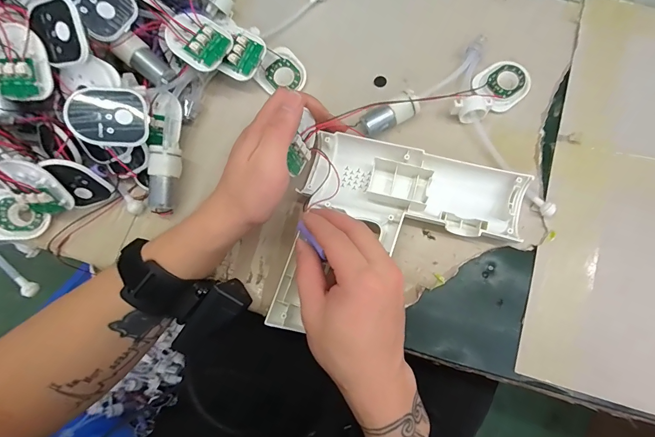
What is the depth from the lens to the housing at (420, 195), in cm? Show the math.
Edges: (299, 189), (520, 242)
True size across the line of sight ≈ 21.1 cm
Size in pixels = sqrt((520 - 299)^2 + (242 - 189)^2) = 227 px
Focal length ≈ 360 px
Depth = focal length * true size / size in pixels = 360 * 21.1 / 227 = 33.5 cm
